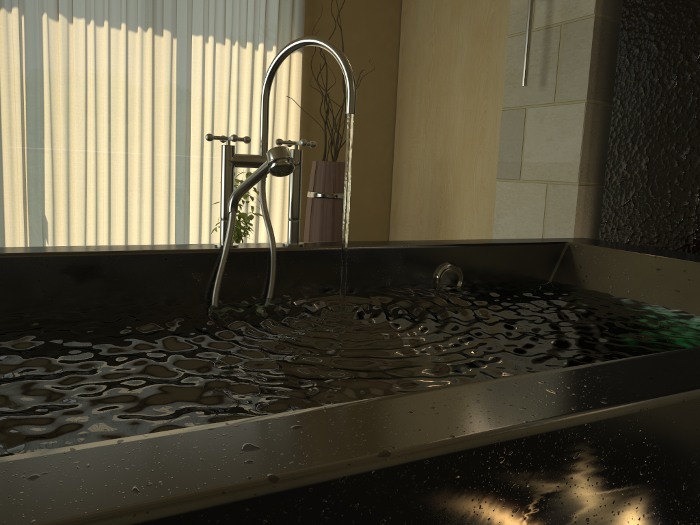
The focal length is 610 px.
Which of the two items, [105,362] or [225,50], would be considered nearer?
[105,362]

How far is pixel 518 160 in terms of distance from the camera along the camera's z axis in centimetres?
260

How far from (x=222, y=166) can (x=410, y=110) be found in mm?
2730

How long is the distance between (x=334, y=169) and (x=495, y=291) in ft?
5.20

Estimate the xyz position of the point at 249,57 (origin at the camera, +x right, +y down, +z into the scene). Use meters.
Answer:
(-0.58, -1.13, 3.49)

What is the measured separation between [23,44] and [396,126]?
2191 mm

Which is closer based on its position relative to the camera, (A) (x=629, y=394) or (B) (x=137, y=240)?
(A) (x=629, y=394)

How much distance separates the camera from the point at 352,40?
3815 millimetres

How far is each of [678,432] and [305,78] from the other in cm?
344

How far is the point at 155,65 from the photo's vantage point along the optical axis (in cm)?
324

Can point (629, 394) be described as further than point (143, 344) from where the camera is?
No

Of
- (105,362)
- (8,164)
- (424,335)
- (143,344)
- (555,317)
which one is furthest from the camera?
(8,164)

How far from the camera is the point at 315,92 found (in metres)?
3.75

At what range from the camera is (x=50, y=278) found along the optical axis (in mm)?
1170

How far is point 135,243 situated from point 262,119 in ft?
7.27

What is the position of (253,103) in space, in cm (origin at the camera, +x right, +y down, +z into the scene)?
(-56, -87, 352)

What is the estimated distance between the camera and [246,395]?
2.61 ft

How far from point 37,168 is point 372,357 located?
2.72 m

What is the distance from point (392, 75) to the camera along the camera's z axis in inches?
157

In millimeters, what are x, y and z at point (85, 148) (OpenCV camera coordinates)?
(-1377, -544, 3151)

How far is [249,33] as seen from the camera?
11.4 feet

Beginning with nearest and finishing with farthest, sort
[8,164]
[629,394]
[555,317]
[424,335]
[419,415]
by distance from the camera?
[419,415]
[629,394]
[424,335]
[555,317]
[8,164]

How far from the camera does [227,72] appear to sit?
3.45 meters
